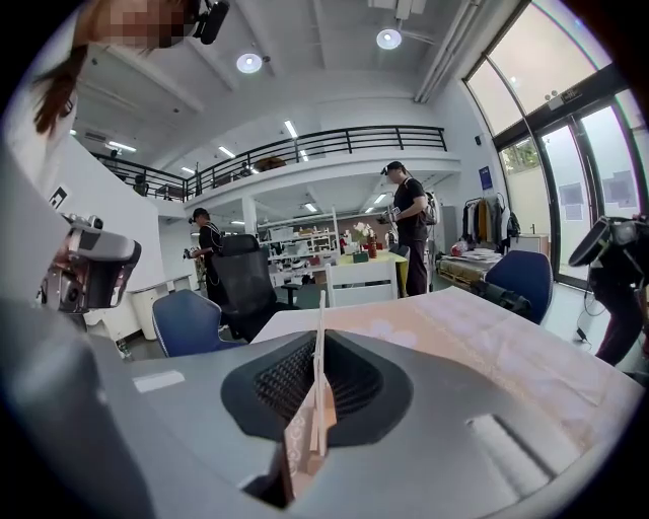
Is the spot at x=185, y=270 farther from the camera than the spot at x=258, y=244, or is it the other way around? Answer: The spot at x=185, y=270.
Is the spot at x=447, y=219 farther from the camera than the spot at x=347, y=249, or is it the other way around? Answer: The spot at x=447, y=219.
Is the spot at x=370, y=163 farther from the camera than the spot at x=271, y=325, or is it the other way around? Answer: The spot at x=370, y=163.
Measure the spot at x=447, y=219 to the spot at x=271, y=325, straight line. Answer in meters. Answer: About 4.58 m.
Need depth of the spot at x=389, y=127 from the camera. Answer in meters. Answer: About 2.91 m.
